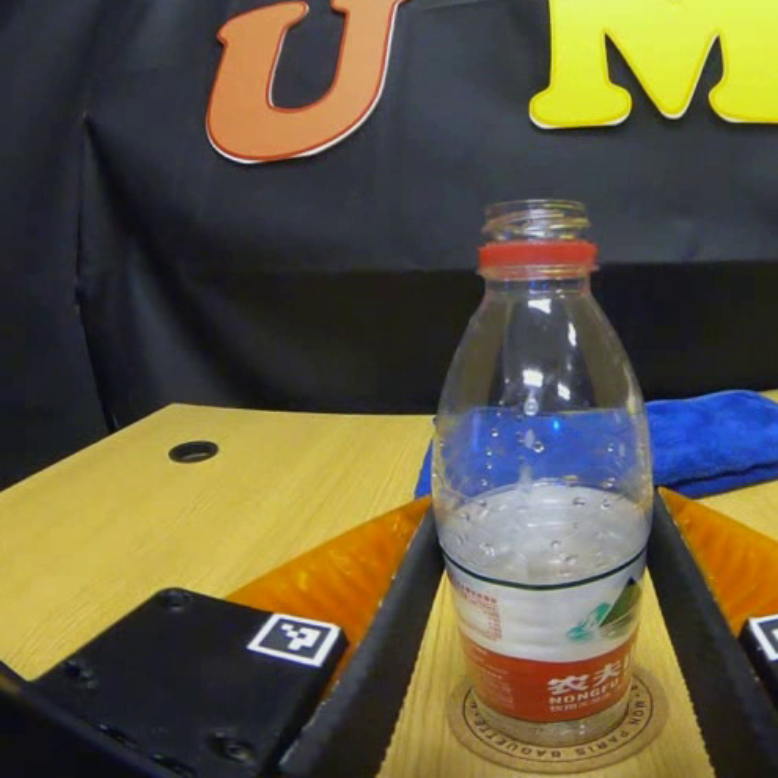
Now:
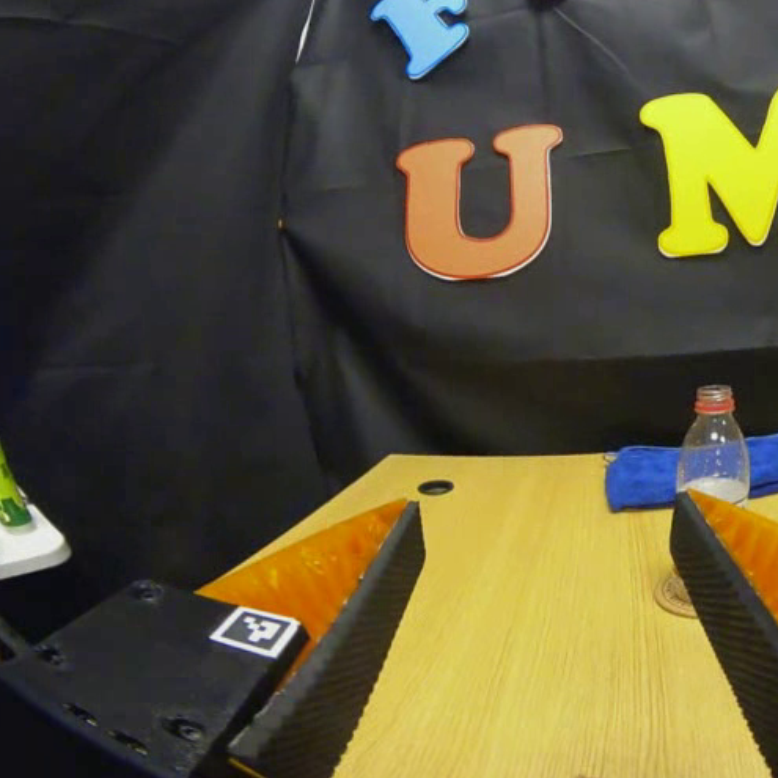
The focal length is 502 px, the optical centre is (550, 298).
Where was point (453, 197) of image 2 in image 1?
[271, 64]
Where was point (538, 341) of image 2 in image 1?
[347, 249]
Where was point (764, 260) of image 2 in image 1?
[683, 140]
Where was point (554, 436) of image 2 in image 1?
[375, 385]
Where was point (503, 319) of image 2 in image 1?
[307, 213]
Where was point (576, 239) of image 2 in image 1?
[416, 106]
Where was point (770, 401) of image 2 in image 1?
[687, 347]
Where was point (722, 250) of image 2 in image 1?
[621, 122]
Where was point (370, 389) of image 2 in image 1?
[162, 316]
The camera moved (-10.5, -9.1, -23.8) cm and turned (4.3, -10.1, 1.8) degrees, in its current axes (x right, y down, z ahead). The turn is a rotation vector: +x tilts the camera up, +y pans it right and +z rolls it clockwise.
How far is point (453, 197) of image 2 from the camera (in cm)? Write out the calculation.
Same point in image 1: (271, 64)
Lens distortion: too large to triangulate
Depth: about 82.5 cm
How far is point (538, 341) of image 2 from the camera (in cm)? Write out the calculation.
Same point in image 1: (347, 249)
Lens distortion: too large to triangulate
Depth: about 77.1 cm
